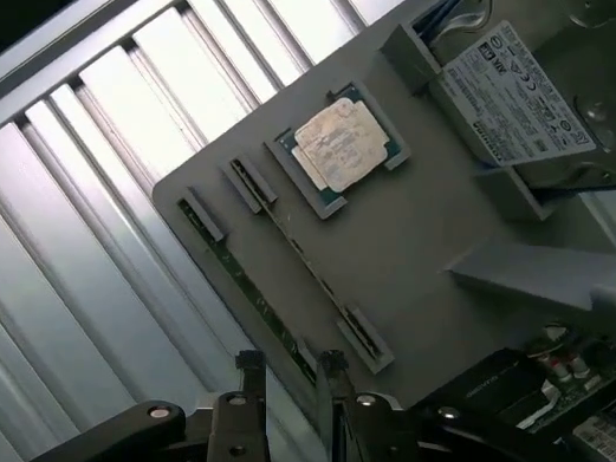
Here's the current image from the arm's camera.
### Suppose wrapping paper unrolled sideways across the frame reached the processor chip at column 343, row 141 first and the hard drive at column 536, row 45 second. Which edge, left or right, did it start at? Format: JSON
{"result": "left"}

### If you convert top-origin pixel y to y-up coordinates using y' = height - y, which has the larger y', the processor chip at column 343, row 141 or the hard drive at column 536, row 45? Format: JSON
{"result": "the hard drive"}

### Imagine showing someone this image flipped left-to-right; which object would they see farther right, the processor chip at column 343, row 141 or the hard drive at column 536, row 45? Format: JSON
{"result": "the processor chip"}

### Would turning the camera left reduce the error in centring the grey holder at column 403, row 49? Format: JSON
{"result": "no"}

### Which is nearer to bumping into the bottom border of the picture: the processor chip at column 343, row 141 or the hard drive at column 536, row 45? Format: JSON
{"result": "the processor chip"}

